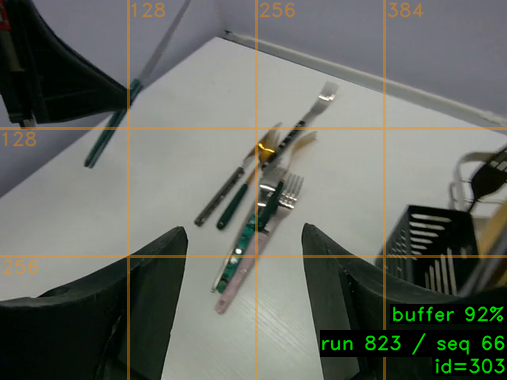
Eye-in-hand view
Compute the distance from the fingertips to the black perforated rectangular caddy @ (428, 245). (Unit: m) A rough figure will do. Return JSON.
{"result_m": 0.22}
